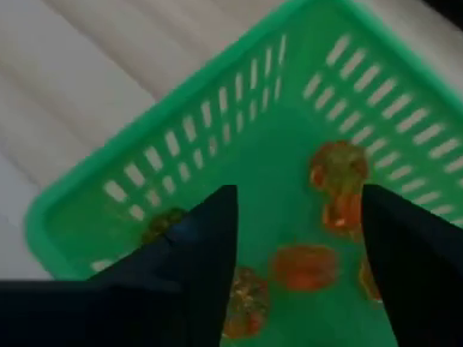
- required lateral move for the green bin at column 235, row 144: left
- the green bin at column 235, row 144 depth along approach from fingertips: 5.3 cm
